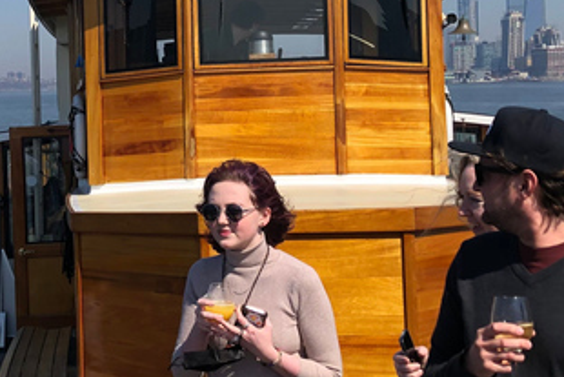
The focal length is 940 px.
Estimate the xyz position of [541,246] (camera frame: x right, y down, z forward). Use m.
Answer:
(0.61, 0.14, 2.36)

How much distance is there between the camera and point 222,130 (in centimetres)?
500

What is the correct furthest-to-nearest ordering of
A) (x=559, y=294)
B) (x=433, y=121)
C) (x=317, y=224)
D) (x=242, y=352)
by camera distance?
(x=433, y=121) → (x=317, y=224) → (x=242, y=352) → (x=559, y=294)

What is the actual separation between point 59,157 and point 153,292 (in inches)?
170

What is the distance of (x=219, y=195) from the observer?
306 centimetres

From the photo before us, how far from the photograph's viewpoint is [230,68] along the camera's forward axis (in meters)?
4.97

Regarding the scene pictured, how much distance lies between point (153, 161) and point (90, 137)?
0.43 m

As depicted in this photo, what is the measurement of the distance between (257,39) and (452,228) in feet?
4.60

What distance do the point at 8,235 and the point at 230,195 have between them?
6.66 metres

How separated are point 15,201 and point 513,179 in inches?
262

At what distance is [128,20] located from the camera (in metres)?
5.16

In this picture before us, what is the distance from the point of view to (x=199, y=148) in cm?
497

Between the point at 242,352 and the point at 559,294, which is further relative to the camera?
the point at 242,352

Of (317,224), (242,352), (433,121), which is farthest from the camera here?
(433,121)

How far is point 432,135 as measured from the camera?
17.4ft

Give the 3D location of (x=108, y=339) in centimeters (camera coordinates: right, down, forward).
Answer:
(-91, 79, 490)

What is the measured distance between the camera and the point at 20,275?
332 inches

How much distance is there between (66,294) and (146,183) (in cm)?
372

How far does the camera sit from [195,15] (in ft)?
16.3

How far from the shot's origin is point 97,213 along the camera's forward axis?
470cm

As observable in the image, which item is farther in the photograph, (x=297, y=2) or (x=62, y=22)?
(x=62, y=22)

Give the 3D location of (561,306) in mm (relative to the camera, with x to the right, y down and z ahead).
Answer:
(628, 268, 2279)
